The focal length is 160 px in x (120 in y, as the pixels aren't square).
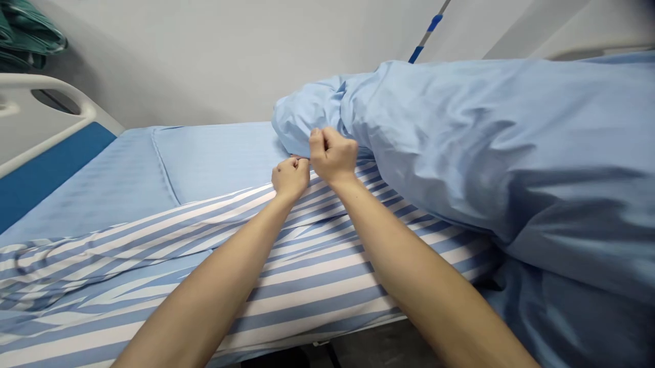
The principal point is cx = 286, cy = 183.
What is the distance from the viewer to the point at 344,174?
0.222 m

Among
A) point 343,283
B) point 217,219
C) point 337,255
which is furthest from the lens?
point 217,219

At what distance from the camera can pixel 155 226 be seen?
0.282m

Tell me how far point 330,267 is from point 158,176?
538mm

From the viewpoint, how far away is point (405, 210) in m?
0.303

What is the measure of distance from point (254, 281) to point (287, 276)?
5.9 centimetres

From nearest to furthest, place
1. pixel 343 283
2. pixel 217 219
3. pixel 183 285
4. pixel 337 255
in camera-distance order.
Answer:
1. pixel 183 285
2. pixel 343 283
3. pixel 337 255
4. pixel 217 219

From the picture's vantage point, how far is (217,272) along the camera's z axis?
0.155 m

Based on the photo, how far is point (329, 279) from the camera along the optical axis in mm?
205

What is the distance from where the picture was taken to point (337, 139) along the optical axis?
20.7cm

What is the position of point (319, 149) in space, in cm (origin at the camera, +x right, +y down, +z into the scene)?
(4.4, -6.1, 21.4)

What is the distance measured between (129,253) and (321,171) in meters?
0.382

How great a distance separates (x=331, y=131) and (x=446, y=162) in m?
0.145

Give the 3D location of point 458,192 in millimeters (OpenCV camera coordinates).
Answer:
(206, 14, 190)

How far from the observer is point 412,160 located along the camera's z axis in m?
0.216

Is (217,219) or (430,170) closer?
(430,170)

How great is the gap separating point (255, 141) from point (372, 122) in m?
0.452

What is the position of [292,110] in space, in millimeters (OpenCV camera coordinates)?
(14, -254, 414)

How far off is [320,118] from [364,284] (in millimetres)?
404

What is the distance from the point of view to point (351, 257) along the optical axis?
22.7 centimetres

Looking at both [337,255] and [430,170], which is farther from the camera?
[337,255]

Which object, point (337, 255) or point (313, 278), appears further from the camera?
point (337, 255)

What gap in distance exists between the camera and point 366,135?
0.284 m
